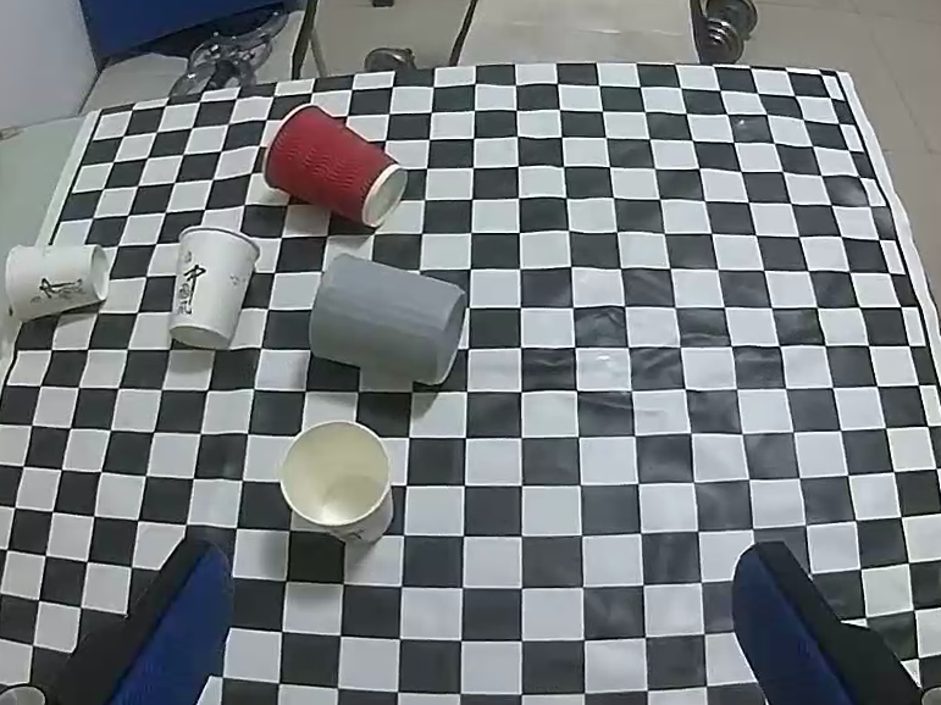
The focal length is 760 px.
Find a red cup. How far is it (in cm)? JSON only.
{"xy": [319, 161], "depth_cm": 61.3}
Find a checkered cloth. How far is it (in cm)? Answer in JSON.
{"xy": [699, 360], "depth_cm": 59.0}
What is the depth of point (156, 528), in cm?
53.8
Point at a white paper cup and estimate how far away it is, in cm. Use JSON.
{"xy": [333, 470], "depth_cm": 47.7}
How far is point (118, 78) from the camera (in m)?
1.220
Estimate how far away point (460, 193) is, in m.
0.675
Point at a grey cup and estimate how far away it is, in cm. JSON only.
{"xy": [394, 321], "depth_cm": 53.3}
